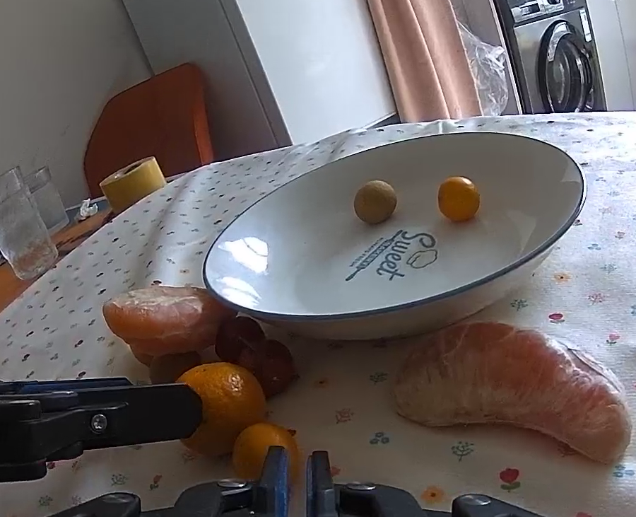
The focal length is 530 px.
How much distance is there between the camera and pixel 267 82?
1.07 m

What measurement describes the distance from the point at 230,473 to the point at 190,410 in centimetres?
4.3

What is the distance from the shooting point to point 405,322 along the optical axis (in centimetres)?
19.9

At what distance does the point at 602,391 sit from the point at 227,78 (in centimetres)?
115.2

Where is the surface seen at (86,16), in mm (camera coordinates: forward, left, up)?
(1294, 644, 714)

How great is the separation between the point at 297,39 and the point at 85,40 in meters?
0.66

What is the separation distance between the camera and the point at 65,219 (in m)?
0.77

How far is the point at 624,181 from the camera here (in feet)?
0.98

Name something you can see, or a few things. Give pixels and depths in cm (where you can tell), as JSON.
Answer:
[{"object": "white plate", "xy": [302, 284], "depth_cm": 29.8}, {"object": "mandarin", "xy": [225, 401], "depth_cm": 19.1}, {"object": "small kumquat", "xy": [261, 448]}]

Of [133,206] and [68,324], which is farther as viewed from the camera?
[133,206]

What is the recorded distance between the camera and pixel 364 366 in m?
0.23

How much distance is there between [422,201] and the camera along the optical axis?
334 millimetres

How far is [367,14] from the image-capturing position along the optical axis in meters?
1.20

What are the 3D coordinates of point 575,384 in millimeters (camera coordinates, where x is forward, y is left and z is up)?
(156, -86, -39)

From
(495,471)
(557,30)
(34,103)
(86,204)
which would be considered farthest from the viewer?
(557,30)

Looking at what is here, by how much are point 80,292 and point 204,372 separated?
0.964 feet

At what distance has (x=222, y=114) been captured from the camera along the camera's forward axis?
49.20 inches

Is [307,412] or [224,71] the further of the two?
[224,71]
